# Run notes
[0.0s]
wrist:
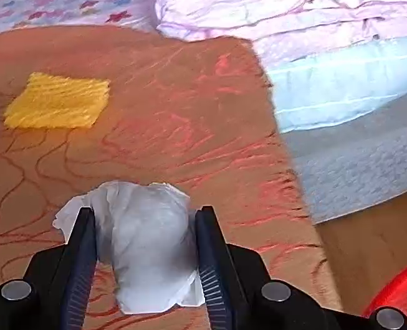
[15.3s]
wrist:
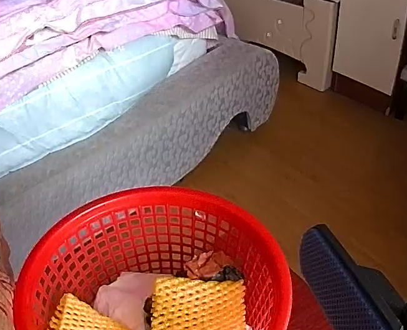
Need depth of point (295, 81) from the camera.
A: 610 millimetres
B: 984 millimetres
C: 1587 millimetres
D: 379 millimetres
C: 1587 millimetres
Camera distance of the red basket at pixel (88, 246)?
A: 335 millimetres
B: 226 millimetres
A: 335 millimetres
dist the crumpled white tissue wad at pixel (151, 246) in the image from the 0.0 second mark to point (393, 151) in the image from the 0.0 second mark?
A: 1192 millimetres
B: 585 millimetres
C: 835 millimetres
C: 835 millimetres
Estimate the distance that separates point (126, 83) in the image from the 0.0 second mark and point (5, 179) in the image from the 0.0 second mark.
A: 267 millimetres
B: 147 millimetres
B: 147 millimetres
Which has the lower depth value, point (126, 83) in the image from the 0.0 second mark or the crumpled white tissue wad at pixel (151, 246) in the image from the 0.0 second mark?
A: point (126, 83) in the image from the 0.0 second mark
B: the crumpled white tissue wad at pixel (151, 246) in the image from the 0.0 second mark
B: the crumpled white tissue wad at pixel (151, 246) in the image from the 0.0 second mark
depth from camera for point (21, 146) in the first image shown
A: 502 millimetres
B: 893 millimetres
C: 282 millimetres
C: 282 millimetres
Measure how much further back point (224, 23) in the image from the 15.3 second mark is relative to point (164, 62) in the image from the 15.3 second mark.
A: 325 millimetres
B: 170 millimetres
B: 170 millimetres
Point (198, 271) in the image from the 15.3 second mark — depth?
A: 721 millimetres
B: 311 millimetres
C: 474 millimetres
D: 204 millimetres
B: 311 millimetres
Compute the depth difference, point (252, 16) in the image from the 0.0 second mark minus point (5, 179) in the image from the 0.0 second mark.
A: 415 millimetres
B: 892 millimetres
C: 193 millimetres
A: 415 millimetres
